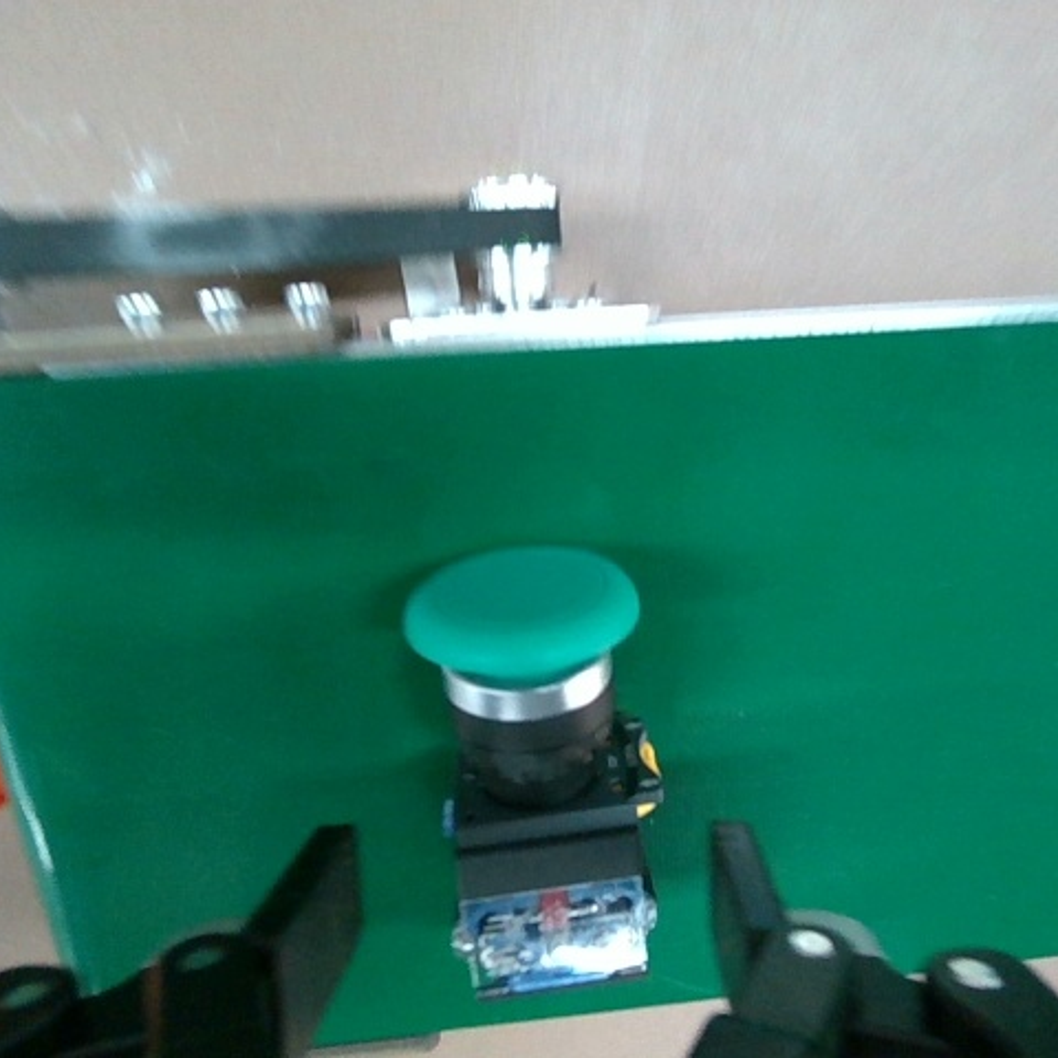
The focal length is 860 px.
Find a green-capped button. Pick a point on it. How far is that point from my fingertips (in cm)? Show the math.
Where the fingertips would meet: at (535, 861), depth ~ 16.4 cm
Green-capped button: at (516, 616), depth ~ 14.5 cm
Forward = object depth - fingertip depth = 14.5 - 16.4 = -1.9 cm
Right of the fingertips ~ -0.2 cm
Down from the fingertips ~ -4.9 cm
Straight-line distance = sqrt(forward**2 + right**2 + down**2) = sqrt((-1.9)**2 + (-0.2)**2 + (-4.9)**2) = 5.3 cm
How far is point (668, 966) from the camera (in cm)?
18.9
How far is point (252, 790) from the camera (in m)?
0.17
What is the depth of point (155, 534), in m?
0.15
